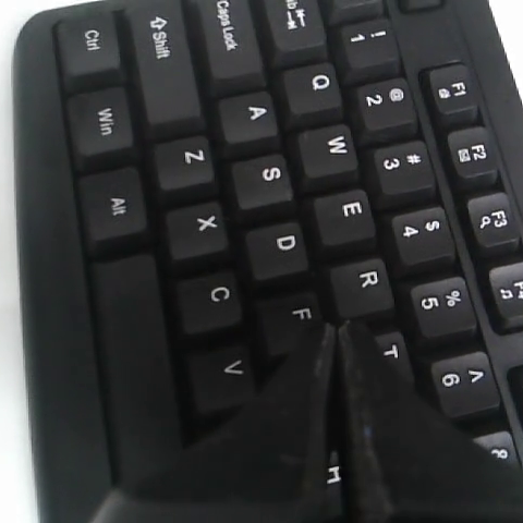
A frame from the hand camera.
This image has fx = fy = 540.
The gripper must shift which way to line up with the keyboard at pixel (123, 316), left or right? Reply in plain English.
Measured against the claw, the keyboard at pixel (123, 316) lies left.
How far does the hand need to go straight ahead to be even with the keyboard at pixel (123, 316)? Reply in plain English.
The keyboard at pixel (123, 316) lies ahead of the gripper tips, along the gripper axis, by 18mm.
